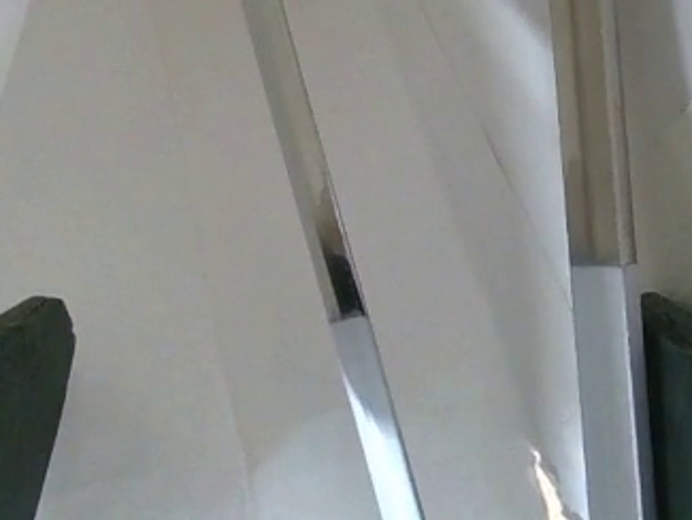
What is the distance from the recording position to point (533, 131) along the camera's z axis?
15.0 centimetres

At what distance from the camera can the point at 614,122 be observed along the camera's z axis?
13.0 centimetres

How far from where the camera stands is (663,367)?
0.128 metres

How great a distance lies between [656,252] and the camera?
5.48 inches

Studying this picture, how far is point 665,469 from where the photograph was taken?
131mm

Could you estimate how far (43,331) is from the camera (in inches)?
5.38

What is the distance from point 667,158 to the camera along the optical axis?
133mm
